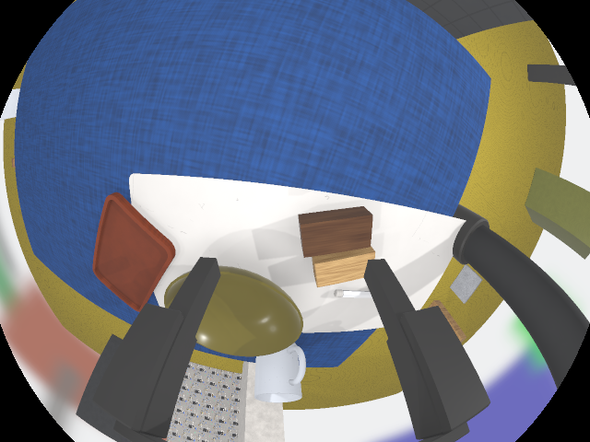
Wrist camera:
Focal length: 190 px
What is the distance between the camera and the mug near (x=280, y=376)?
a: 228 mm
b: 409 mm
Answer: a
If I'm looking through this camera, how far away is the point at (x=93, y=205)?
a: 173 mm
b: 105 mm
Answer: a
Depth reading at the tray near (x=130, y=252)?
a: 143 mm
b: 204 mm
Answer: b
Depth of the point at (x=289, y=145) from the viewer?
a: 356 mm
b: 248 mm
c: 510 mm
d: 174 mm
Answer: d
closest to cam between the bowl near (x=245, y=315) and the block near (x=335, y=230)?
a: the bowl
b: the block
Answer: b
